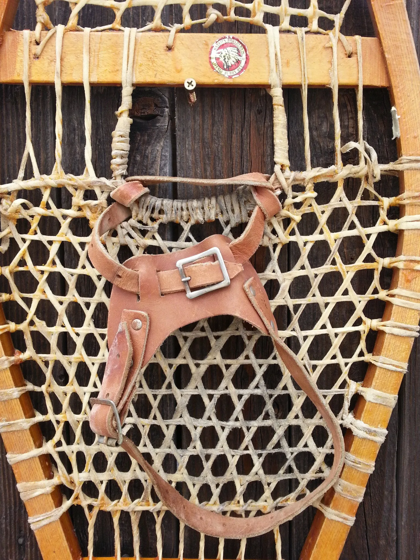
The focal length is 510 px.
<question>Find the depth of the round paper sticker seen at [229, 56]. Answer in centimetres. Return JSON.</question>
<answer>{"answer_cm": 40.6}</answer>
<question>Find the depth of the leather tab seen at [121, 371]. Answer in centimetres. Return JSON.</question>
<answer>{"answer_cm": 37.2}</answer>
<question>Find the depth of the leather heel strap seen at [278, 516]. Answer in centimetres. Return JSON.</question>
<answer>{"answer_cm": 40.7}</answer>
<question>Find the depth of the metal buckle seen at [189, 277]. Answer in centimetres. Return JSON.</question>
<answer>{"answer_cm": 37.2}</answer>
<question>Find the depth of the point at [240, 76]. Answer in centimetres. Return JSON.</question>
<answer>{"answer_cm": 40.8}</answer>
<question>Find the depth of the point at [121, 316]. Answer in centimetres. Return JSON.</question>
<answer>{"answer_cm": 38.3}</answer>
